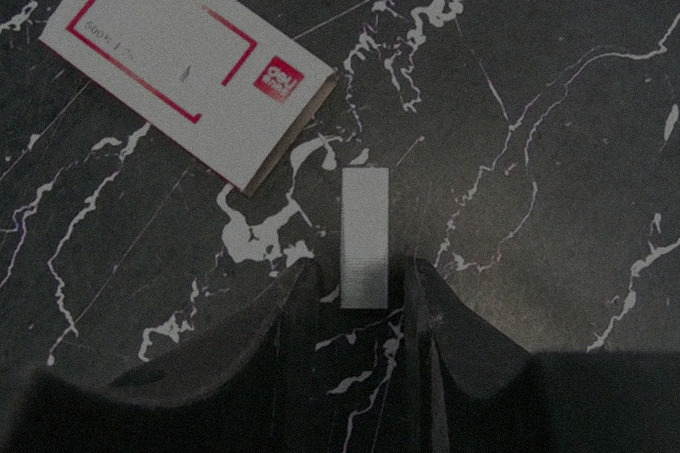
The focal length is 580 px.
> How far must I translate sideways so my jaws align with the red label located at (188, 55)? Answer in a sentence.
The left/right displacement of the red label located at (188, 55) relative to the tool tip is 4.3cm to the left.
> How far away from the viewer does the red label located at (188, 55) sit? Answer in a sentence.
The red label located at (188, 55) appears at a camera distance of 14.9cm.
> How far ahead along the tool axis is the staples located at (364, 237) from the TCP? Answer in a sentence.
Depth-wise, along the approach, the staples located at (364, 237) lie in front of the fingers by 0.8cm.
